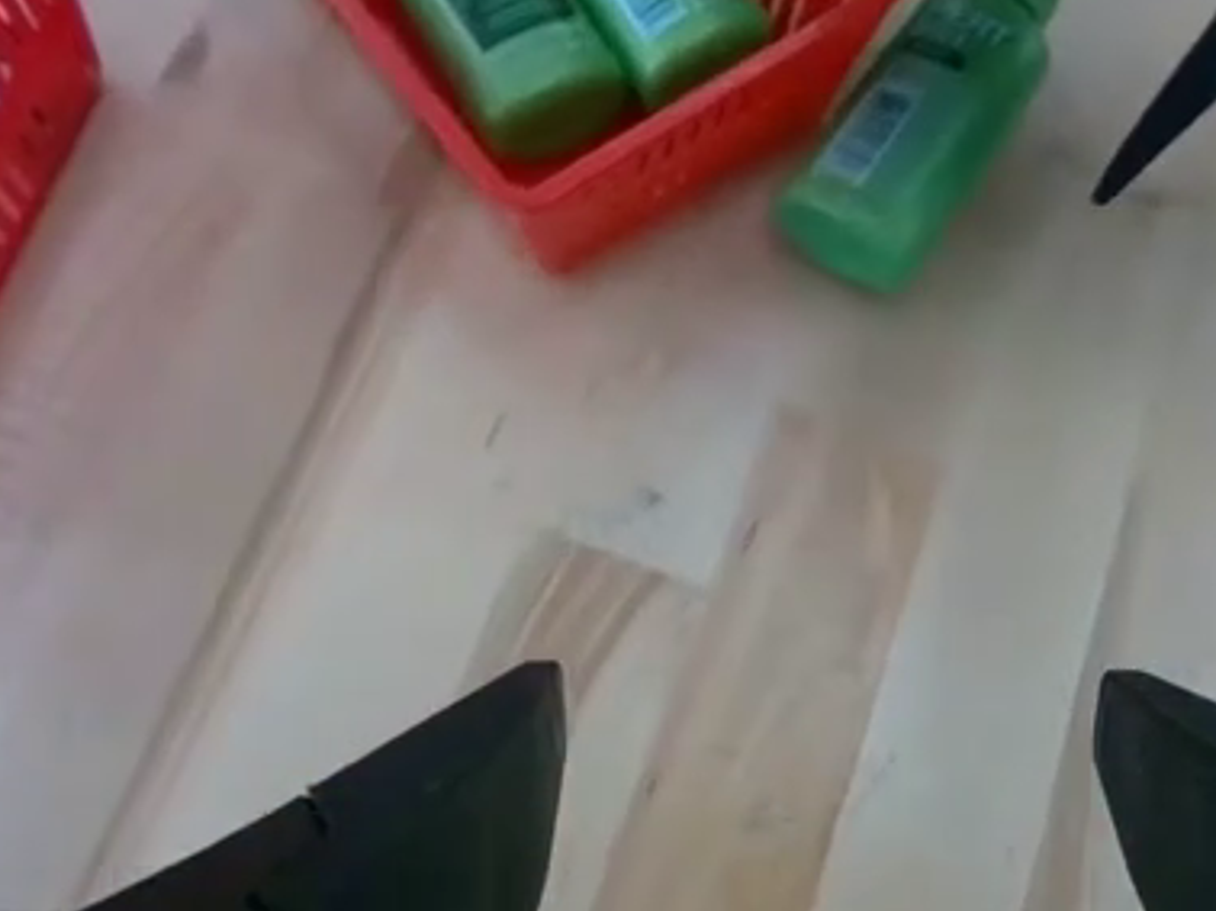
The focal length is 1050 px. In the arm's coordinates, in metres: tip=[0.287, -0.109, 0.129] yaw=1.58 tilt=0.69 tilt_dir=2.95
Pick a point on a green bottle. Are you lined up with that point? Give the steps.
Green bottle: at (883, 185)
Going straight down, the gripper lands at: (694, 801)
Offset right in the image ≈ 0.039 m
Offset up in the image ≈ 0.139 m
Image right, in the arm's axes = (cos(yaw), sin(yaw)) = (cos(1.58), sin(1.58)) = (-0.009, 1.000)
Image up, in the arm's axes = (-sin(yaw), cos(yaw)) = (-1.000, -0.009)
Move = offset right × image right + offset up × image up = 0.039 × (-0.009, 1.000) + 0.139 × (-1.000, -0.009) = (-0.139, 0.038) m
New position = tip + move = (0.287, -0.109) + (-0.139, 0.038) = (0.148, -0.071) m
Length of the move = √((-0.139)² + 0.038²) = 0.144 m
Lined up (within 0.02 m)? 0.144 ≥ 0.02, so no
